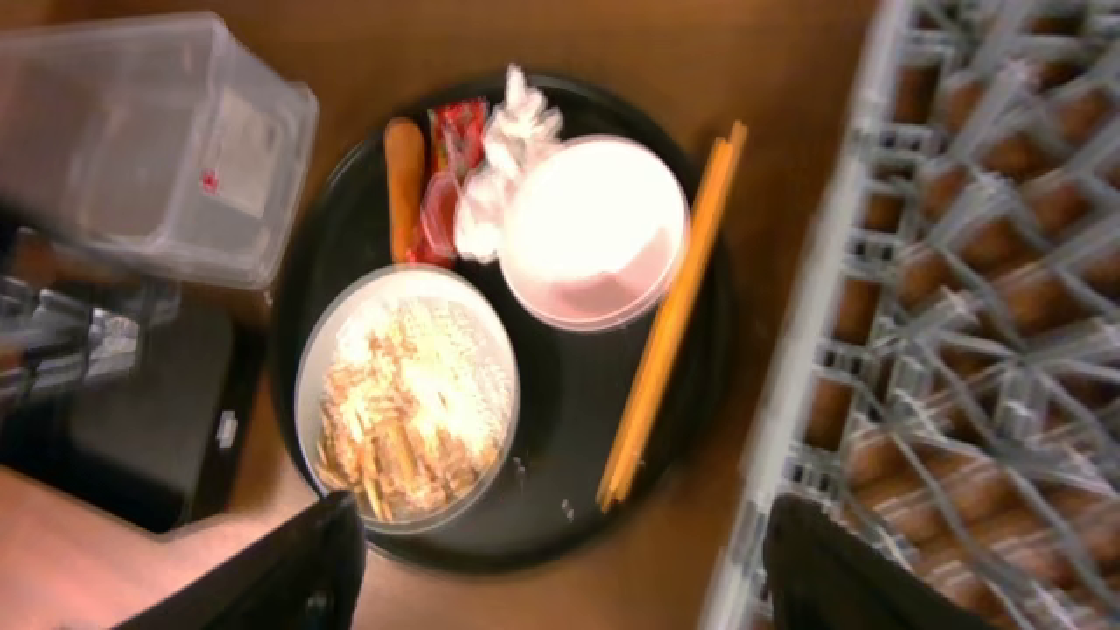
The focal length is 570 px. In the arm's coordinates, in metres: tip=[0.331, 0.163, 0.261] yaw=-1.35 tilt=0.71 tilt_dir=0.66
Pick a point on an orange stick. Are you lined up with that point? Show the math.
Orange stick: at (405, 182)
Spot straight below the gripper: (710, 458)
Gap right in the image ≈ -0.215 m
Gap up in the image ≈ 0.201 m
Image right, in the arm's axes = (cos(yaw), sin(yaw)) = (cos(-1.35), sin(-1.35)) = (0.219, -0.976)
Image up, in the arm's axes = (-sin(yaw), cos(yaw)) = (0.976, 0.219)
Move = gap right × image right + gap up × image up = -0.215 × (0.219, -0.976) + 0.201 × (0.976, 0.219) = (0.149, 0.254) m
New position = tip + move = (0.331, 0.163) + (0.149, 0.254) = (0.480, 0.417) m
Length of the move = √(0.149² + 0.254²) = 0.294 m
Lined up (within 0.02 m)? 0.294 ≥ 0.02, so no
